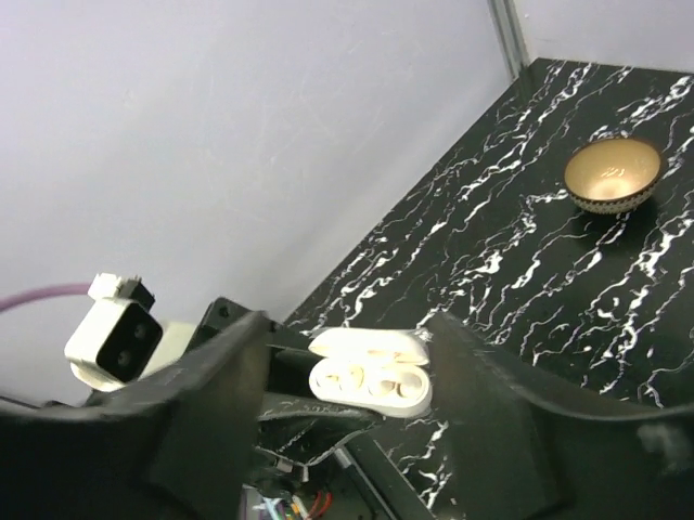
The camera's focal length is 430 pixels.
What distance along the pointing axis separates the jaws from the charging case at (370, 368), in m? 0.020 metres
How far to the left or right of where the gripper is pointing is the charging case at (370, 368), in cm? right 1.2 centimetres
